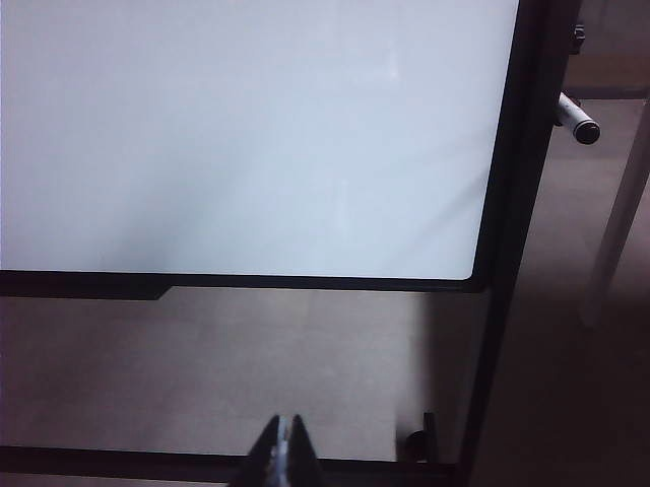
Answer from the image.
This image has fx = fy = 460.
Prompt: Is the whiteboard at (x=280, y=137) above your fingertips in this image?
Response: Yes.

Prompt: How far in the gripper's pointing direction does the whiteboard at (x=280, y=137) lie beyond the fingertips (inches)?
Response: 12.4 inches.

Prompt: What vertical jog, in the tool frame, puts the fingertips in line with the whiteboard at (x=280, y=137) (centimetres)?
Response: Down: 4.6 centimetres.

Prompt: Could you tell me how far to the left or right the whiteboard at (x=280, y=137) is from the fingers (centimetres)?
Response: Left: 4.0 centimetres.

